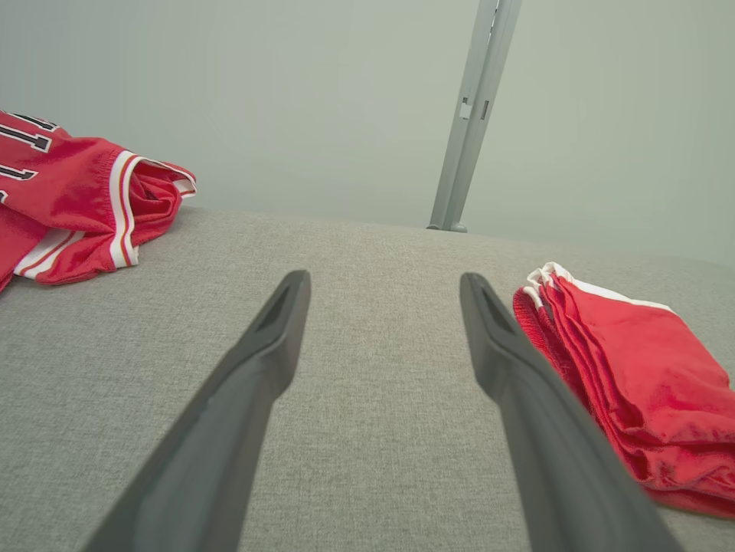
closer one (the point at (708,103), the point at (115,169)): point at (115,169)
farthest of the point at (188,102) and the point at (417,340): point at (188,102)
the point at (622,105) observed depth (centimetres): 70.9
the point at (714,185) depth value (centimetres): 81.1
